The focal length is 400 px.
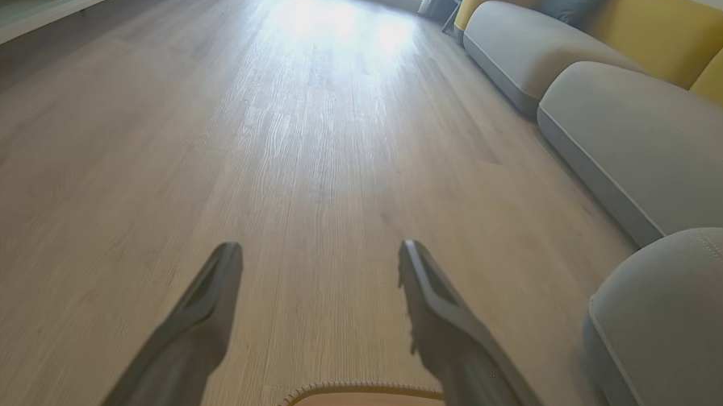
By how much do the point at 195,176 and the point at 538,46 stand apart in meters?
1.654

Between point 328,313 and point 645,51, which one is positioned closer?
point 328,313

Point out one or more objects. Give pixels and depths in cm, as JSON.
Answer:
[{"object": "basket", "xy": [350, 391], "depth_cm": 45.9}, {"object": "seat", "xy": [721, 345], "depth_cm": 52.2}]

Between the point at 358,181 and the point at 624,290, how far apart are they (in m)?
0.643

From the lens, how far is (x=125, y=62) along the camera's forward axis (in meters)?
1.286

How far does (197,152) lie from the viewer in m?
0.998

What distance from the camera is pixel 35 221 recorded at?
2.257ft

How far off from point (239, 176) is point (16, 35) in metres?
0.659

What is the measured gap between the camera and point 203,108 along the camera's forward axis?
3.881 feet

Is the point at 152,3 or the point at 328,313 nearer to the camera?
the point at 328,313

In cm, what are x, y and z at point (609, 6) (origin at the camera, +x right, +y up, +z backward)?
(135.2, 107.6, -222.1)

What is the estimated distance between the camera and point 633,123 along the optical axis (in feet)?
4.152

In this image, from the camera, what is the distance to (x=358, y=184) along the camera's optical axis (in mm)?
1088

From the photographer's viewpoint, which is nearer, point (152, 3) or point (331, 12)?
point (152, 3)

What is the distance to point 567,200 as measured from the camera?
4.414 ft

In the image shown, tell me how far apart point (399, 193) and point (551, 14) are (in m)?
1.987

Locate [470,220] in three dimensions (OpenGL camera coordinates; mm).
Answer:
(289, -47, -1091)

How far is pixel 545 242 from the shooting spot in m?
1.106
